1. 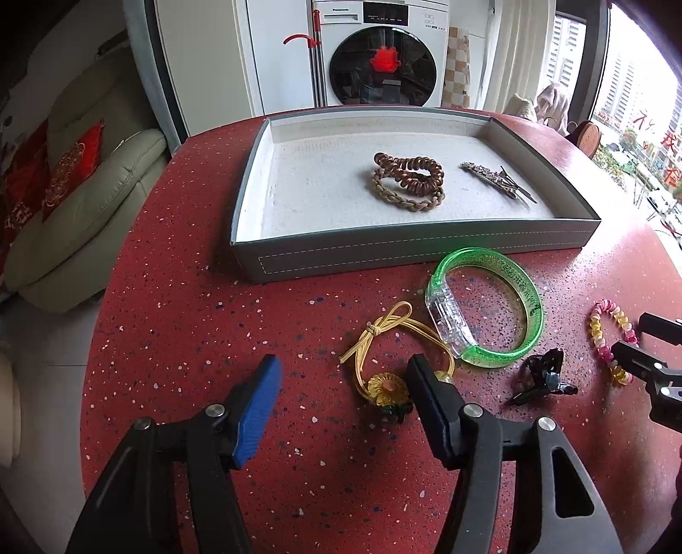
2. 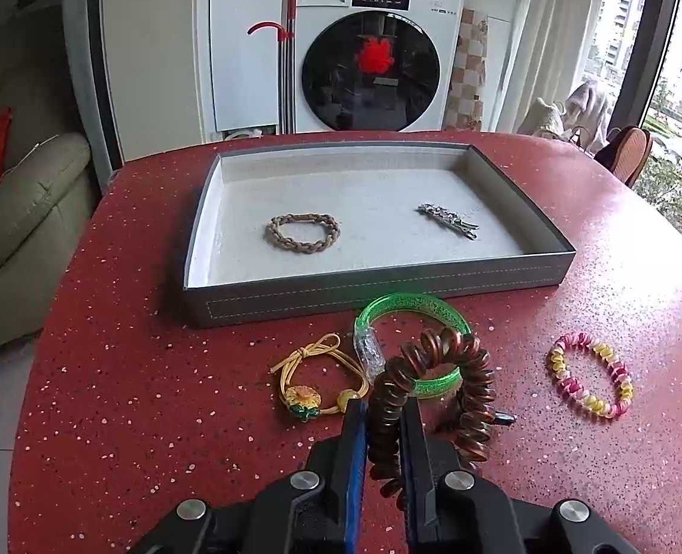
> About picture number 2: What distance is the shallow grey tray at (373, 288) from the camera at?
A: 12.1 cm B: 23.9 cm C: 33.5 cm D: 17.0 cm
B
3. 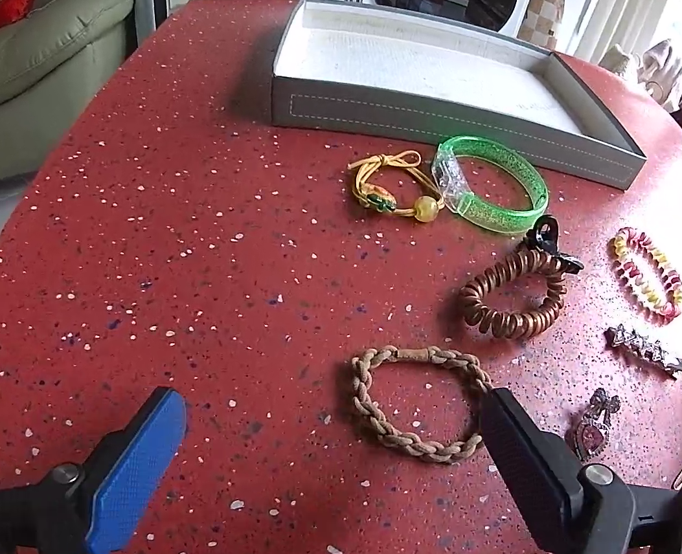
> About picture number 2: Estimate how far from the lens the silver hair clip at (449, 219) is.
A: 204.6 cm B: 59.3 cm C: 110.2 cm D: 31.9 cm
D
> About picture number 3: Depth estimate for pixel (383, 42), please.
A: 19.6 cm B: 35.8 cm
B
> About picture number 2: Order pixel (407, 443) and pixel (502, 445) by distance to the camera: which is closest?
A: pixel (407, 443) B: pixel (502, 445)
A
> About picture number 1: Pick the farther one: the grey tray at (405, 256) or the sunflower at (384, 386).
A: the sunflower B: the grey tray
B
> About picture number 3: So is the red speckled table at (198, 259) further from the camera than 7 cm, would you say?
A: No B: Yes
B
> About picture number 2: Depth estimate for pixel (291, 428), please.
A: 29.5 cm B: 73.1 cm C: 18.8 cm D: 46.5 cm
C
